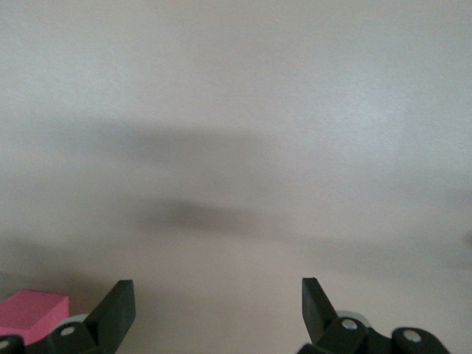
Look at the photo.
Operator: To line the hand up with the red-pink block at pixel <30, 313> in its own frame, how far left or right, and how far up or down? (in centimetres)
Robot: left by 21cm / down by 10cm
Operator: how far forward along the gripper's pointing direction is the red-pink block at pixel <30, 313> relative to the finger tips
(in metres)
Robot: 0.13m
